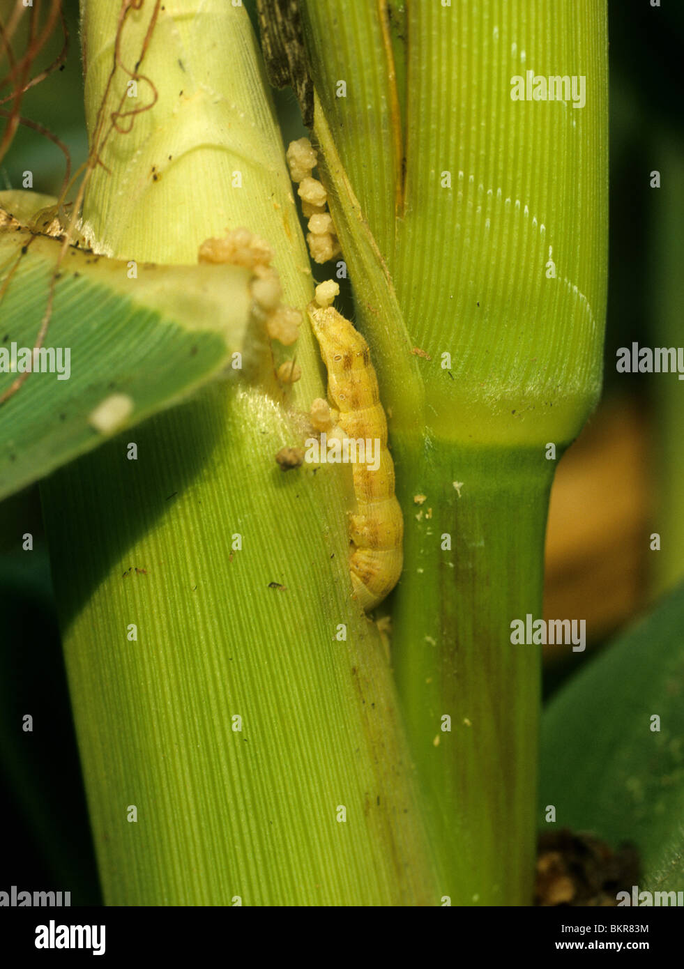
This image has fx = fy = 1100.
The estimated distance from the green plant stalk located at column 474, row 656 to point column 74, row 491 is 3.2 centimetres.
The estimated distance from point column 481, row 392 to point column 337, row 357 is 1.1 centimetres.
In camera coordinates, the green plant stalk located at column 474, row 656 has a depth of 8.2 centimetres.
